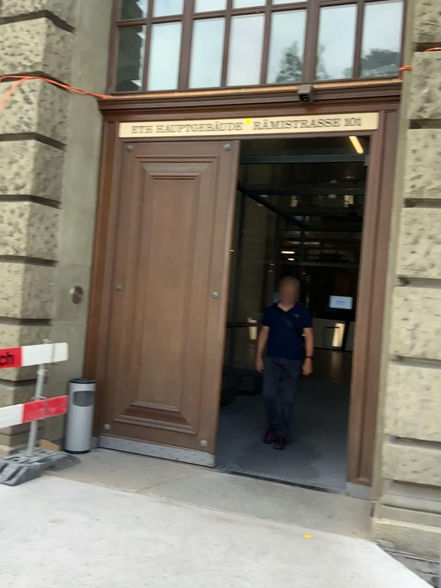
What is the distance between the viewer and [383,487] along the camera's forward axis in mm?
3986

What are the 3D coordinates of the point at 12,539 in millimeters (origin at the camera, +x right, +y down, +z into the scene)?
(-1200, 1414, 3559)

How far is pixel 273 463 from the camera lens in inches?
196

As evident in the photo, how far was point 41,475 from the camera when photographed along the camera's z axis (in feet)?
15.2

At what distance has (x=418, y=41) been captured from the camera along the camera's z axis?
402 cm

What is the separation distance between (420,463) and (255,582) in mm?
1325

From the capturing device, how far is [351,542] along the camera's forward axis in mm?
3760

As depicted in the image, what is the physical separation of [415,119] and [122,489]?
324 centimetres

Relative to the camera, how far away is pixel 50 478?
459 centimetres

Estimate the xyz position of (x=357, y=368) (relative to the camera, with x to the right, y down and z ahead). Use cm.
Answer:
(107, 58, 483)

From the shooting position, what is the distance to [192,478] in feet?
15.6

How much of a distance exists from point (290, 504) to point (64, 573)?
1741 millimetres

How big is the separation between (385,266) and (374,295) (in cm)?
43

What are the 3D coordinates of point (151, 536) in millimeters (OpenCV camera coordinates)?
(-417, 1465, 3736)

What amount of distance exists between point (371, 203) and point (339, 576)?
2.83m

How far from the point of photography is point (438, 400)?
3866 millimetres

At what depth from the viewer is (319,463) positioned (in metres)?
5.00
